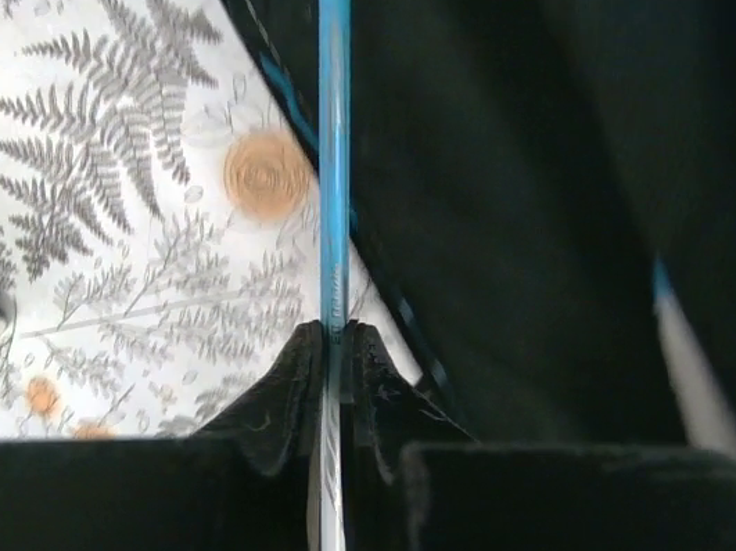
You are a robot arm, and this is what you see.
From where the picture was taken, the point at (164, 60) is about 25.7 centimeters away.
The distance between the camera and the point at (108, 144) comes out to 27.0 centimeters.
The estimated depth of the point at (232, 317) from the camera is 27.9 centimeters.
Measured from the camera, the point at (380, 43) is 23.6 centimeters away.
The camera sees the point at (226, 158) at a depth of 26.2 centimeters.
